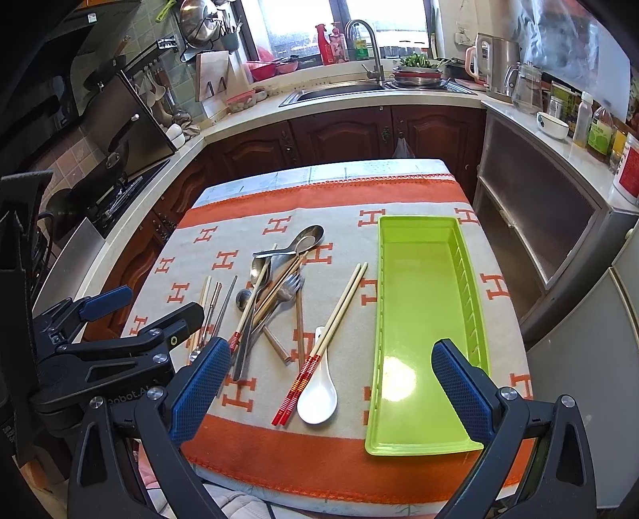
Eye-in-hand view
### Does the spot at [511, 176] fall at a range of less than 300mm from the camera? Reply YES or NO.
NO

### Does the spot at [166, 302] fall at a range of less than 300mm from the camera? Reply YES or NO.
NO

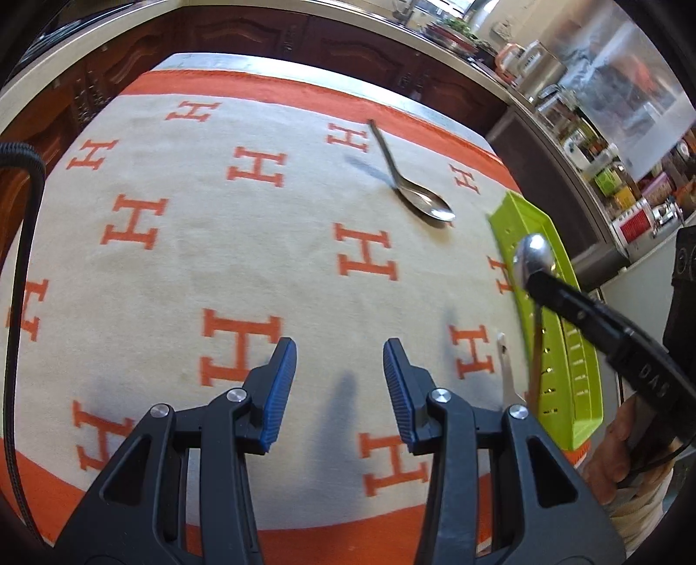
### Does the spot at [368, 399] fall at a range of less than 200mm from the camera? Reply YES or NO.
YES

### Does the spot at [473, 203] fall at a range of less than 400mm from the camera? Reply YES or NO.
YES

